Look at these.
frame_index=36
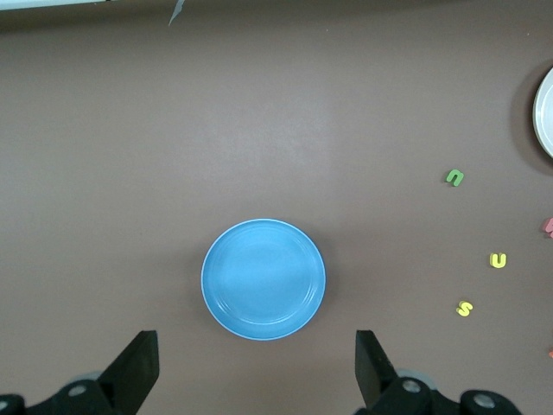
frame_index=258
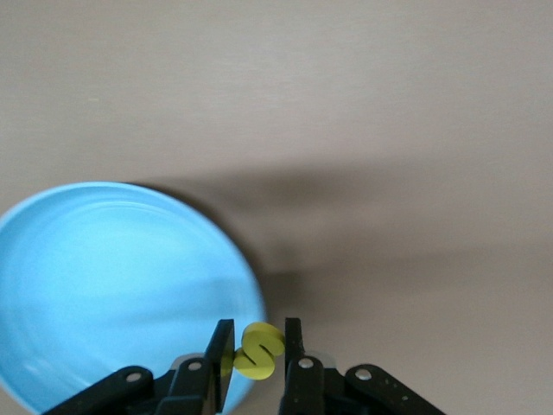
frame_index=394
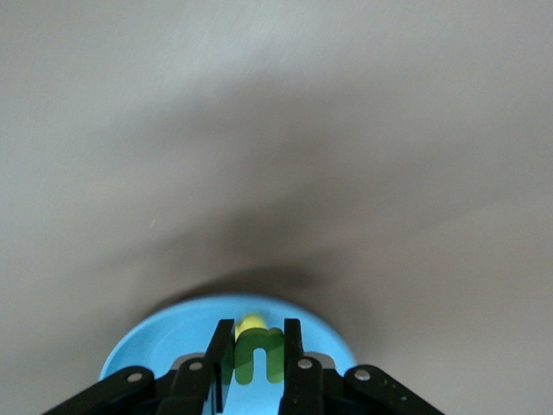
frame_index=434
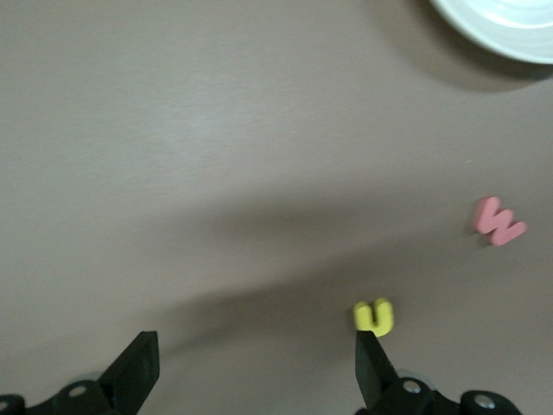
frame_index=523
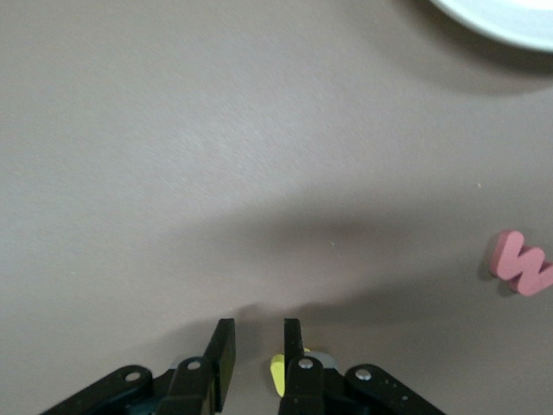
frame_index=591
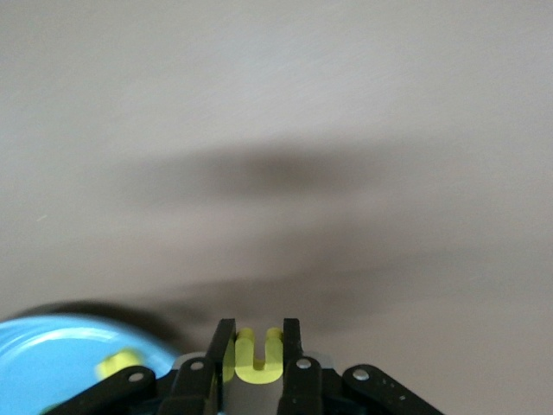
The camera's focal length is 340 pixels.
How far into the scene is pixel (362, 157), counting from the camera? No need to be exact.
About 19 centimetres

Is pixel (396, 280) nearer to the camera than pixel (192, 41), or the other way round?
Pixel (192, 41)

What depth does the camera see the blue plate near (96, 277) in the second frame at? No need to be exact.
About 24 centimetres

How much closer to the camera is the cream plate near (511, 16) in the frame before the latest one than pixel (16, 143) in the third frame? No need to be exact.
5 centimetres

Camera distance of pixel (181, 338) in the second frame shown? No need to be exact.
About 25 centimetres

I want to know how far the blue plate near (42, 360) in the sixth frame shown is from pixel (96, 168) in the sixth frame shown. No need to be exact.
About 13 centimetres

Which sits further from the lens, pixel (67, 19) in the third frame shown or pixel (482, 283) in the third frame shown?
Pixel (482, 283) in the third frame shown

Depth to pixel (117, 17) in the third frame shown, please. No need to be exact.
About 18 centimetres

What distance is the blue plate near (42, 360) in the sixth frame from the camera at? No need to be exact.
About 21 centimetres

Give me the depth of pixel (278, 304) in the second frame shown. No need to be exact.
About 25 centimetres

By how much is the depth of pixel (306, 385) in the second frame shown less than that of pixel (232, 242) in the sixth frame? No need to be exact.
10 centimetres

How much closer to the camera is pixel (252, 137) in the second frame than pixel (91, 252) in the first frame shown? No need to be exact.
32 centimetres

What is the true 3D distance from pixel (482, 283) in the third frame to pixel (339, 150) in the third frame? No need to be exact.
About 16 centimetres

